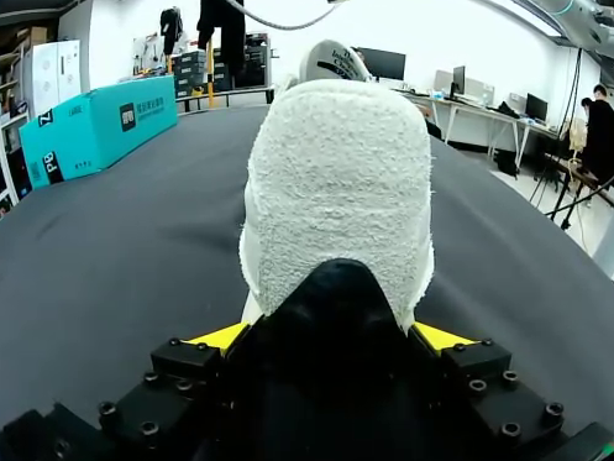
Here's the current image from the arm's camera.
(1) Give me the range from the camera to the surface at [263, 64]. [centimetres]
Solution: 231.1cm
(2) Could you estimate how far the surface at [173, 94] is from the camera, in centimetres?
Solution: 62.7cm
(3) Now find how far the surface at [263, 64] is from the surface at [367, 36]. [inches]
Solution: 52.1in
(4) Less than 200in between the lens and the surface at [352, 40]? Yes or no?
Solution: yes
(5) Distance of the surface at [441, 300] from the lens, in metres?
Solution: 0.144m
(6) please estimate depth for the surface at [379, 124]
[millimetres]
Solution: 76mm
